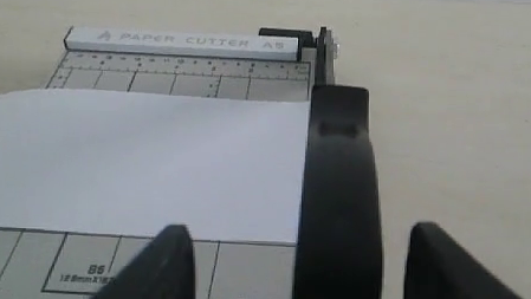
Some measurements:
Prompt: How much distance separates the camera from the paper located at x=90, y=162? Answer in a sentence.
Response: The image puts the paper at a depth of 32.1 centimeters.

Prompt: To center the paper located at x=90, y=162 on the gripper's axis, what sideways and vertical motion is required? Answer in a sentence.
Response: Move the gripper 11.4 centimeters to the left and 6.8 centimeters down.

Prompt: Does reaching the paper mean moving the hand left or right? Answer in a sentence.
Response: The lateral correction needed for the paper is to the left.

